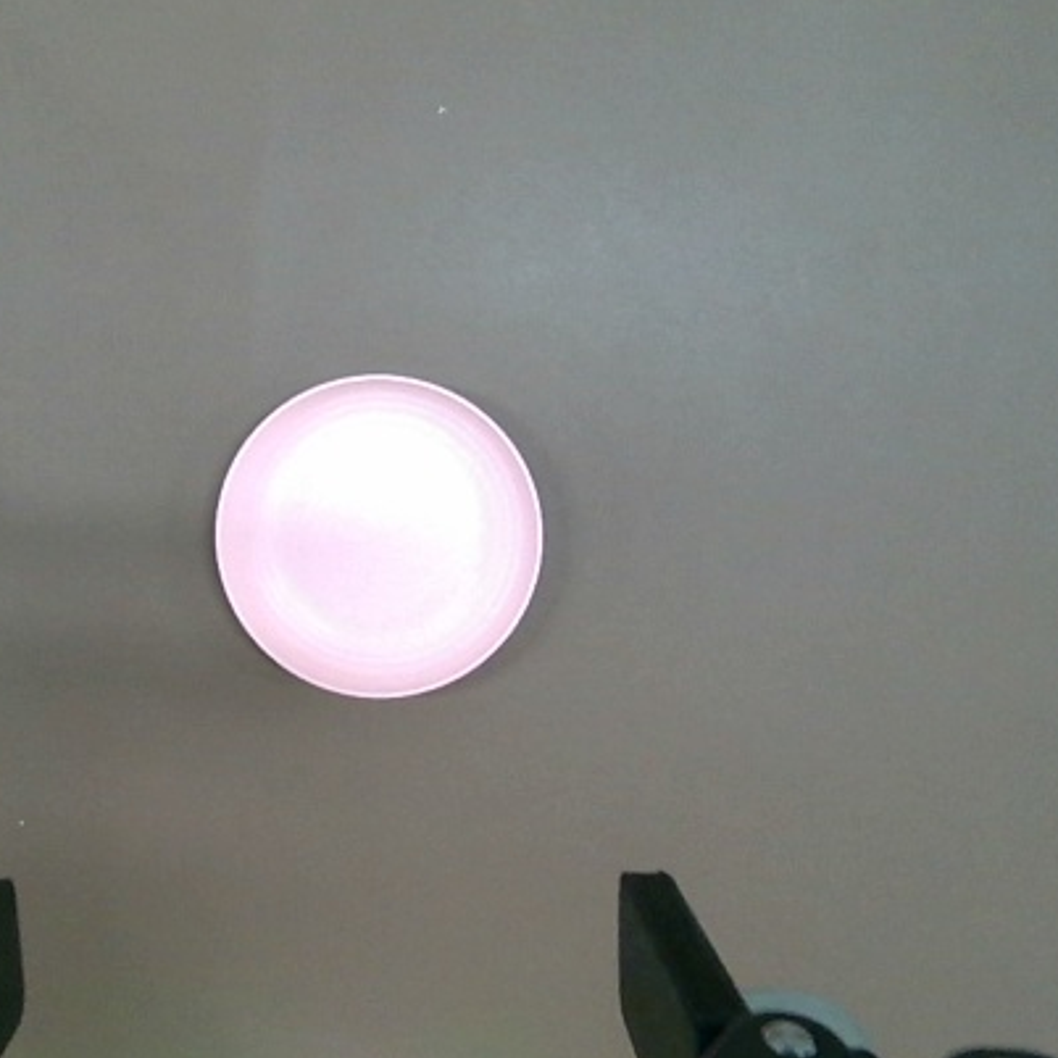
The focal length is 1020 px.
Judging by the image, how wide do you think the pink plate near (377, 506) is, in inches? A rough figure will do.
8 in or so.

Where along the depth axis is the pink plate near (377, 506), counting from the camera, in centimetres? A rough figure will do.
63 cm, roughly.

